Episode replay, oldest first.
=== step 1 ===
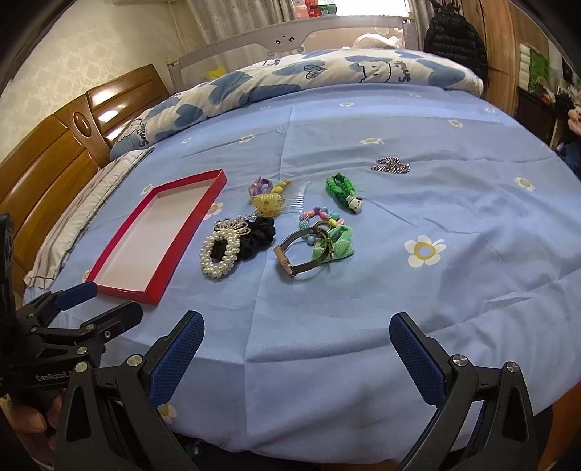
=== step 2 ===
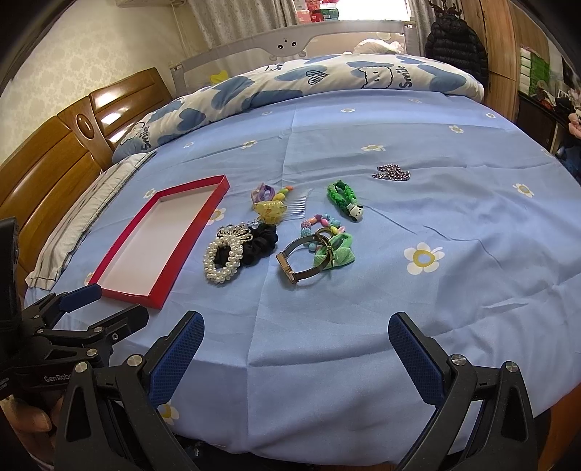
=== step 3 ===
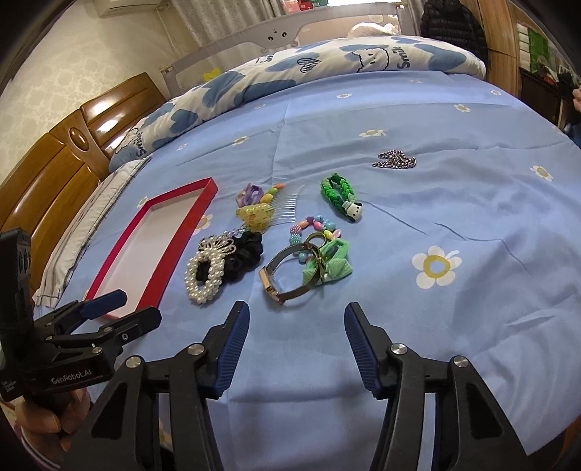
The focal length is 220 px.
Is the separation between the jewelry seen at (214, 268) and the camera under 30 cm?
yes
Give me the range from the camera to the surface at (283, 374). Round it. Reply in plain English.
Looks like 15 cm.
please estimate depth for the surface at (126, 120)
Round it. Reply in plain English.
100 cm from the camera.
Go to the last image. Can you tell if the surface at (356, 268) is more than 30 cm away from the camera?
no
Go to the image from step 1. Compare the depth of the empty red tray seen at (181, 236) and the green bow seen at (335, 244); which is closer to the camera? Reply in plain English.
The green bow, by the look of it.
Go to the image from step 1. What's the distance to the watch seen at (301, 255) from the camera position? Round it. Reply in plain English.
Depth: 25 cm.
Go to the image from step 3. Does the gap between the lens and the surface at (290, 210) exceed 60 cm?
no
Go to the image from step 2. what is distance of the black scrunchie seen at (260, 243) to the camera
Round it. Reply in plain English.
It's roughly 27 cm from the lens.
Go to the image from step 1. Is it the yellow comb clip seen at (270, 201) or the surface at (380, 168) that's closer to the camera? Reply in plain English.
The yellow comb clip seen at (270, 201), it seems.
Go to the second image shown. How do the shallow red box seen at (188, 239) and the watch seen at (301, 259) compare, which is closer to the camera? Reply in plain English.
Looks like the watch.
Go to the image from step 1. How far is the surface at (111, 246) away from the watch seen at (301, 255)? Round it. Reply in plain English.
Just about 38 cm.
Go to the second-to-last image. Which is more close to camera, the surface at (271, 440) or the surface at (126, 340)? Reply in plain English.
Looks like the surface at (271, 440).
